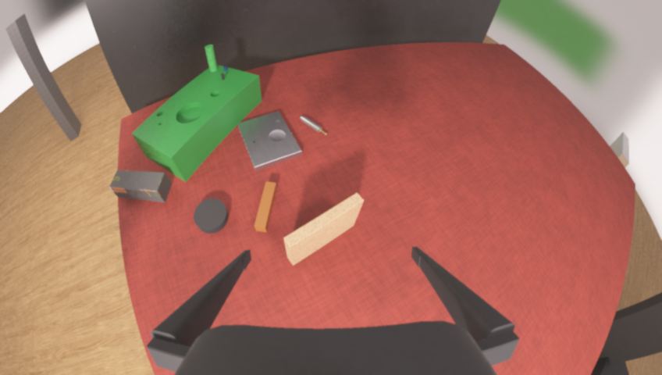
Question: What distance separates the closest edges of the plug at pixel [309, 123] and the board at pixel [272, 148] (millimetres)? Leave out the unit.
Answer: 27

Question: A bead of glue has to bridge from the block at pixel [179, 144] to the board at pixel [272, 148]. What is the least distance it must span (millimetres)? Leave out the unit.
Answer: 5

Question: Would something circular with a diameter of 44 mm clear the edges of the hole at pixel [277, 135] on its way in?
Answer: No

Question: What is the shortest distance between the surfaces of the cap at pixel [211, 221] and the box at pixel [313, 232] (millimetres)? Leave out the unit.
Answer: 89

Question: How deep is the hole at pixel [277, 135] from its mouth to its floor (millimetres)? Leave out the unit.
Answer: 4

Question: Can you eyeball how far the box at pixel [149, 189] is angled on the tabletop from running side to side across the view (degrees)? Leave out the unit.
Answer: 1

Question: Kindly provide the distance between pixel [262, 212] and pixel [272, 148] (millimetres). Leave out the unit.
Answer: 105

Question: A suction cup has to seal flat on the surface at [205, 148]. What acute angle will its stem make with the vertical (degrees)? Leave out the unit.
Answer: 90

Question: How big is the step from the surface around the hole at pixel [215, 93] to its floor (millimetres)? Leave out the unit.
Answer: 5

